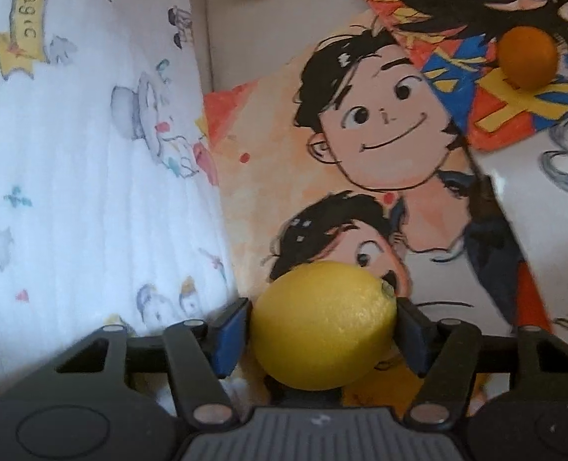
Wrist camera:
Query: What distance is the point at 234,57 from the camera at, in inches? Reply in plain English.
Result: Along the camera's viewing axis, the point at 234,57 is 10.7 in out.
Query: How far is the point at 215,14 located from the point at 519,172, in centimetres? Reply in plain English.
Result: Measured in 3D, the distance from the point at 215,14 to the point at 519,172 is 30.2 cm.
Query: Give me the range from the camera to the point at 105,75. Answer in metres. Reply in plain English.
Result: The depth of the point at 105,75 is 0.128 m.
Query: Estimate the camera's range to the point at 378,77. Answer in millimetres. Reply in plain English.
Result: The camera sees the point at 378,77 at a depth of 200 mm.
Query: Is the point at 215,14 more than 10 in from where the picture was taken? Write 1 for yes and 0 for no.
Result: 1
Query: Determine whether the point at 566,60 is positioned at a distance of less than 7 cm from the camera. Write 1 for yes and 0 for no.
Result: 0
